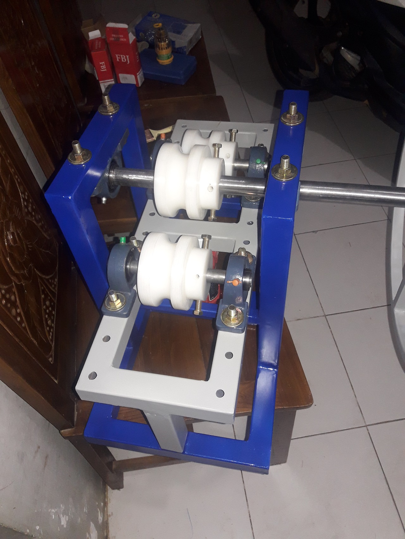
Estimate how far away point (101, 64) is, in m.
1.373
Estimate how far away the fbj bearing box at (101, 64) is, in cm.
139.5
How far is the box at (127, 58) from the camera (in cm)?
137.5
